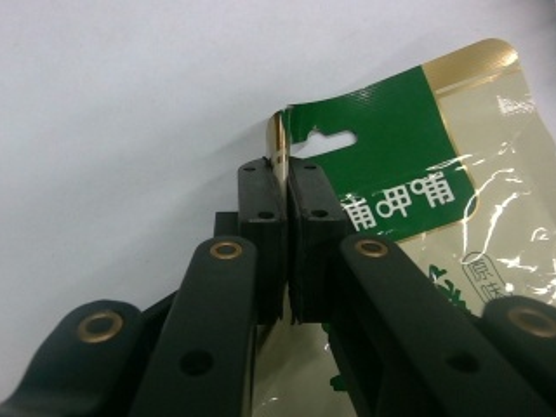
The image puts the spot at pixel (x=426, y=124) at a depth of 10.2 cm.
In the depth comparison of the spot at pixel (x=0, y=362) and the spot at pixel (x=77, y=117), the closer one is the spot at pixel (x=0, y=362).
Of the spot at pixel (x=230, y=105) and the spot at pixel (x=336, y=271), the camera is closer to the spot at pixel (x=336, y=271).
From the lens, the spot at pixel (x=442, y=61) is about 11.0 cm away.
